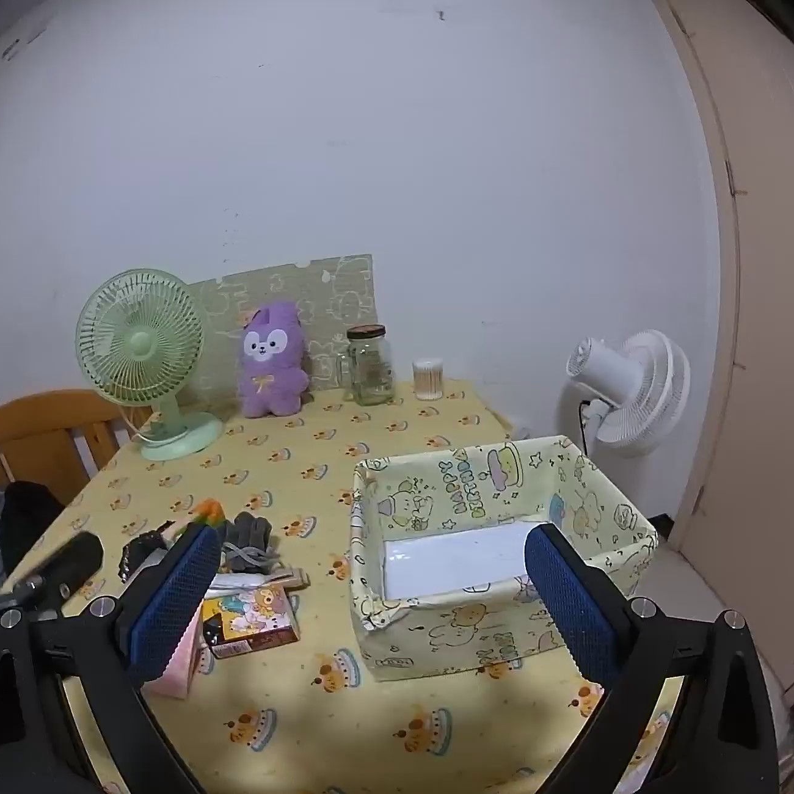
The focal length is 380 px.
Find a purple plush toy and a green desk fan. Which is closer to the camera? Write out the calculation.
Purple plush toy: at (274, 378), depth ≈ 68.2 cm
Green desk fan: at (138, 329), depth ≈ 46.6 cm
Comparison: 46.6 < 68.2
Closer to the camera: green desk fan
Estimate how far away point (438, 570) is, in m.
0.304
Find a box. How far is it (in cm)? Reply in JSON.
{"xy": [498, 486], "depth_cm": 32.3}
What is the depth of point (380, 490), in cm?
31.9
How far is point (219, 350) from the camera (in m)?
0.765
